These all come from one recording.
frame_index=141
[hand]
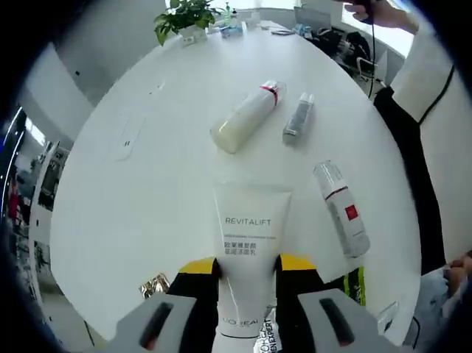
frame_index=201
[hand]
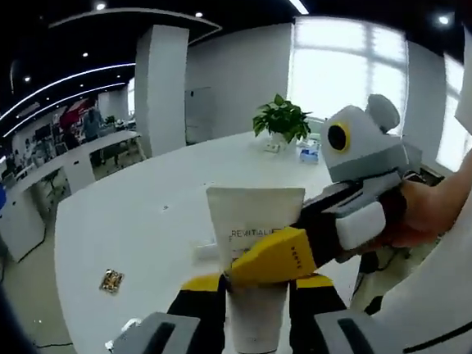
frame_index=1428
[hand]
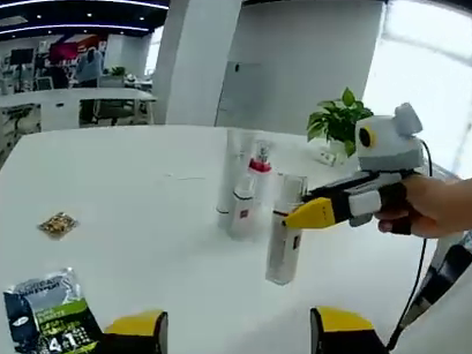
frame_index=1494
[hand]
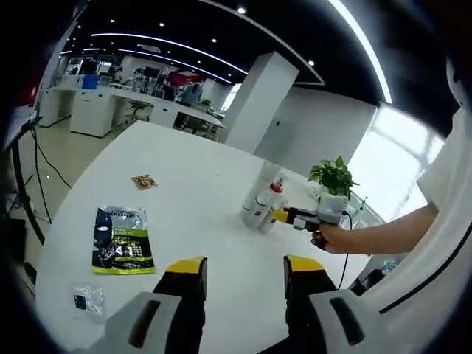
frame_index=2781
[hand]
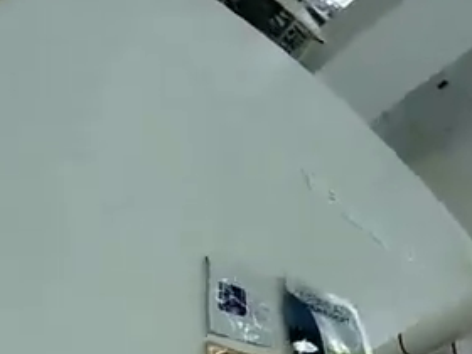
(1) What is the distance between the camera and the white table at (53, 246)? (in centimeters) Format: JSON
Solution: {"value_cm": 17.8}
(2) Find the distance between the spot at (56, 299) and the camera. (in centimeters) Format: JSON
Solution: {"value_cm": 15.9}
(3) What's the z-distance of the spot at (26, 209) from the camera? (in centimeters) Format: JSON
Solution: {"value_cm": 18.0}
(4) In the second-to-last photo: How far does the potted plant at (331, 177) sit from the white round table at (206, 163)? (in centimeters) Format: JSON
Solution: {"value_cm": 83.7}
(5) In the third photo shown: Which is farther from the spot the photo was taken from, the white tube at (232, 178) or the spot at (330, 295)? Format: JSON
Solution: {"value": "white tube at (232, 178)"}
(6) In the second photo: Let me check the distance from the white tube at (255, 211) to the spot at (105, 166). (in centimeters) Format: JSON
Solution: {"value_cm": 372.7}
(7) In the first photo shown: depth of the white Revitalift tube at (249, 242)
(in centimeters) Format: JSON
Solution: {"value_cm": 10.1}
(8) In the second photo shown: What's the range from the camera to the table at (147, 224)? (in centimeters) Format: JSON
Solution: {"value_cm": 47.5}
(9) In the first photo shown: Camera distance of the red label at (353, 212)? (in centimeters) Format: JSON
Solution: {"value_cm": 14.4}
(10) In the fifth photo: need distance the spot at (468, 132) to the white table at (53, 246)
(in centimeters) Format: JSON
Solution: {"value_cm": 324.8}
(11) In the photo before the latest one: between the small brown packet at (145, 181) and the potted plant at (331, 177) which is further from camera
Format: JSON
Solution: {"value": "potted plant"}
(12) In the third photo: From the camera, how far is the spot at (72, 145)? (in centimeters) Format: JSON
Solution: {"value_cm": 69.4}
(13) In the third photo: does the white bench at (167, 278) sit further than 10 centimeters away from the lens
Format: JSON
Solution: {"value": true}
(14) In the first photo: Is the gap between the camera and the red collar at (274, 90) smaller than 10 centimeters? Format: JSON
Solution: {"value": false}
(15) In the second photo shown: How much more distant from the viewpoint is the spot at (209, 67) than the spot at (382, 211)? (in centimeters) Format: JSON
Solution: {"value_cm": 282.6}
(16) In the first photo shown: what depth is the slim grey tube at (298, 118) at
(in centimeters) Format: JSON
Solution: {"value_cm": 20.6}
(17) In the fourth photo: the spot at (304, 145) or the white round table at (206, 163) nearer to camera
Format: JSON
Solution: {"value": "white round table at (206, 163)"}
